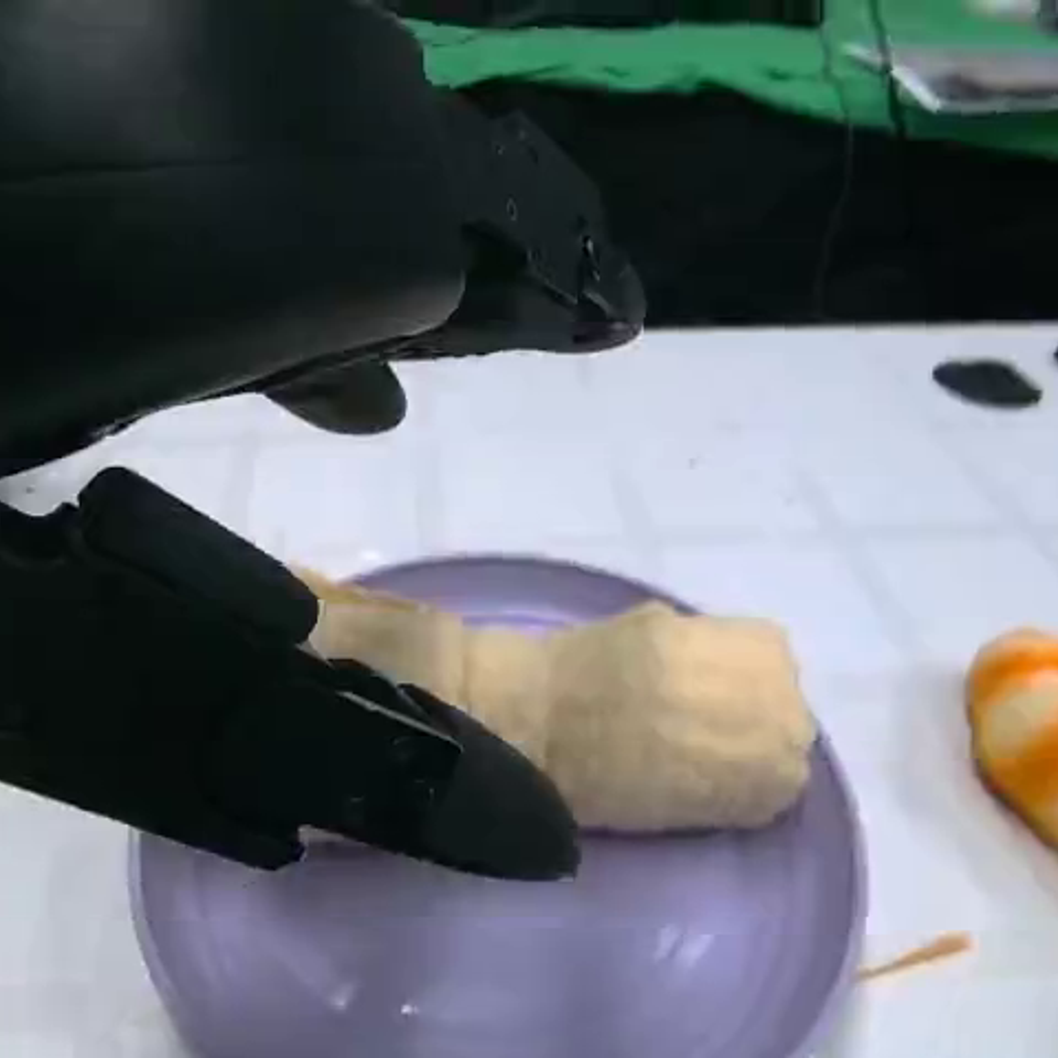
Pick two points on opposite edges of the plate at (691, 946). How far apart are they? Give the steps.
Physical size: about 16.8 cm
Opposite edges: (159, 991), (863, 889)
Apparent size = sqrt((863 - 159)^2 + (991 - 889)^2) = 711 px
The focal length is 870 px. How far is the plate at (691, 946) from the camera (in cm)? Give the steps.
Depth = focal length * physical size / apparent size = 870 * 16.8 / 711 = 20.6 cm
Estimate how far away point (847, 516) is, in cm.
37.8
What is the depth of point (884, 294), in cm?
76.0
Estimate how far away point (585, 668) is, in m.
0.232
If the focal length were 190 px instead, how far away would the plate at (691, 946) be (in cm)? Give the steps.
Depth = focal length * physical size / apparent size = 190 * 16.8 / 711 = 4.5 cm
